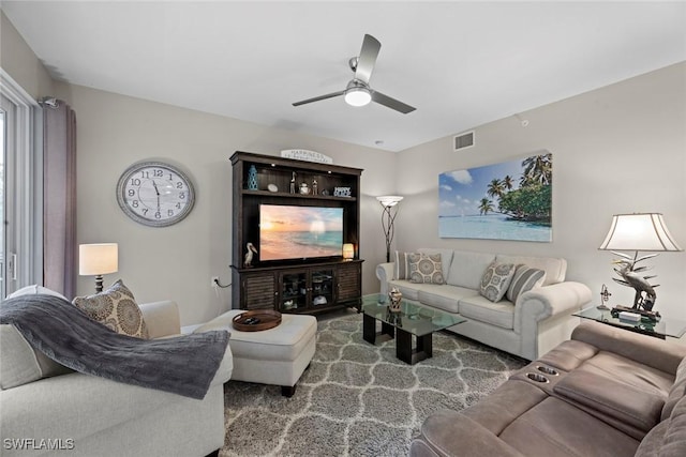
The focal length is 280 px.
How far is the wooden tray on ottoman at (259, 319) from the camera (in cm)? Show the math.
Opposite edges: (231, 323), (282, 318)
Actual span: about 39.2 cm
Apparent span = sqrt((282 - 231)^2 + (323 - 318)^2) = 51 px
Depth = focal length * actual span / apparent span = 280 * 39.2 / 51 = 215.2 cm
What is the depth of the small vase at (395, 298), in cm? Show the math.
Opposite edges: (395, 287), (395, 312)
Actual span: about 24.7 cm
Apparent span = 312 - 287 = 25 px
Depth = focal length * actual span / apparent span = 280 * 24.7 / 25 = 276.6 cm
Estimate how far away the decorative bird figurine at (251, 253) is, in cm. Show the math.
Opposite edges: (250, 242), (247, 267)
Actual span: about 29.8 cm
Apparent span = sqrt((250 - 247)^2 + (267 - 242)^2) = 25 px
Depth = focal length * actual span / apparent span = 280 * 29.8 / 25 = 333.8 cm
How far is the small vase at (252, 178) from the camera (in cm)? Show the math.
Opposite edges: (251, 164), (252, 190)
Actual span: about 30.6 cm
Apparent span = sqrt((252 - 251)^2 + (190 - 164)^2) = 26 px
Depth = focal length * actual span / apparent span = 280 * 30.6 / 26 = 329.5 cm
